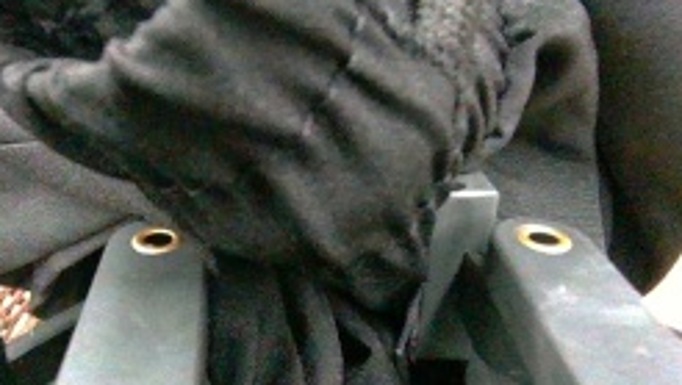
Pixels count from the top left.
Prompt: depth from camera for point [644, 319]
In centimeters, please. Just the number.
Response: 6.7

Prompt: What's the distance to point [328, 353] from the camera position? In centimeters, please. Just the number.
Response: 7.7

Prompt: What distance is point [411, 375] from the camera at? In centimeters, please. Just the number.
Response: 8.7

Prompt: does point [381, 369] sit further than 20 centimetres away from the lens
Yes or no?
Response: no

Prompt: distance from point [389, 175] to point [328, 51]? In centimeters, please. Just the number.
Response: 1.6

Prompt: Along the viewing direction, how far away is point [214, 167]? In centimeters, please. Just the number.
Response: 6.3

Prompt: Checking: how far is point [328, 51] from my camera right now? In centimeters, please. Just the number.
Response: 6.2

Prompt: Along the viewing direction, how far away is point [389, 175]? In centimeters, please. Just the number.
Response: 6.8

